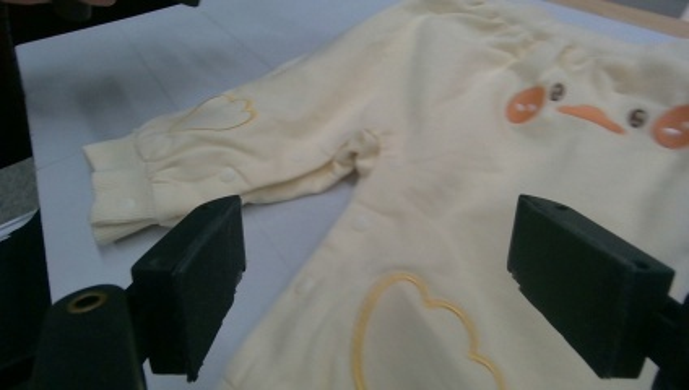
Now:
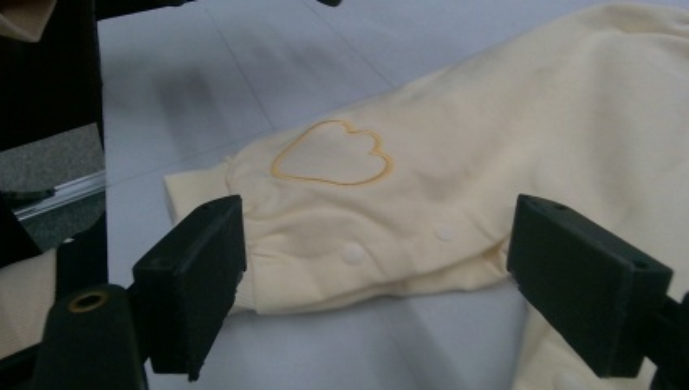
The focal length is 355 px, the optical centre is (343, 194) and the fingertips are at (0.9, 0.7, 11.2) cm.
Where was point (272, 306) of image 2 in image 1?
[168, 214]
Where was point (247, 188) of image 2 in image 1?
[148, 143]
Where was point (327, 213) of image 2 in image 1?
[206, 149]
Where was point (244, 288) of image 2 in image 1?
[147, 204]
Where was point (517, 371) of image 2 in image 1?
[333, 224]
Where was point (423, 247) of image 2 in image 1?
[279, 166]
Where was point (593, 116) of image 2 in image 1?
[410, 70]
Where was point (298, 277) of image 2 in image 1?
[187, 194]
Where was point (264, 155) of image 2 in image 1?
[164, 123]
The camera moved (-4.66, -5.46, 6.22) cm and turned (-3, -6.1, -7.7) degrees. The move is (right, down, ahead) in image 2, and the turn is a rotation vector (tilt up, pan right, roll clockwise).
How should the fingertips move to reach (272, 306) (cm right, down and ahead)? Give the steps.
In image 1: (168, 214)
Lens distortion: small
With the camera's turn undone = (168, 214) rotated by (3, 6.1, 7.7) degrees = (213, 175)
Shift in y = 175 - 306 = -131 px
Pixels from centre = 175 - 194 = -19 px
Depth = (focal length * move down - pixels from centre * move ahead) / shift = (355 * (-5.46) - (-19) * 6.22) / (-131) = (-1938.3 - (-118.18)) / (-131) = -1820.12 / (-131) = 13.9 cm
Right of the camera = (x - centre x) * depth / focal length = (272 - 343) * 13.9 / 355 = -2.8 cm
Down from the camera = (y - centre y) * depth / focal length = (306 - 194) * 13.9 / 355 = 4.4 cm
From the fingertips = (right, down, depth) - fingertips = (-2.8, 4.4, 13.9) - (0.9, 0.7, 11.2) = (-3.7, 3.7, 2.7) cm
If I closed now, would that point be between the fingertips? no
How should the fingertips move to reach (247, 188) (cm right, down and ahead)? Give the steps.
In image 1: (148, 143)
Lens distortion: small
With the camera's turn undone = (148, 143) rotated by (3, 6.1, 7.7) degrees = (202, 105)
Shift in y = 105 - 188 = -83 px
Pixels from centre = 105 - 194 = -89 px
Depth = (focal length * move down - pixels from centre * move ahead) / shift = (355 * (-5.46) - (-89) * 6.22) / (-83) = (-1938.3 - (-553.58)) / (-83) = -1384.72 / (-83) = 16.7 cm
Right of the camera = (x - centre x) * depth / focal length = (247 - 343) * 16.7 / 355 = -4.5 cm
Down from the camera = (y - centre y) * depth / focal length = (188 - 194) * 16.7 / 355 = -0.3 cm
From the fingertips = (right, down, depth) - fingertips = (-4.5, -0.3, 16.7) - (0.9, 0.7, 11.2) = (-5.4, -1.0, 5.5) cm
If I closed now, would that point be between the fingertips? no
